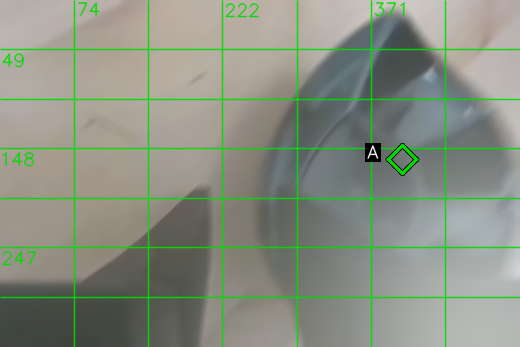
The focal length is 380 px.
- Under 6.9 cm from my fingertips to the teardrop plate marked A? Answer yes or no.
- Yes
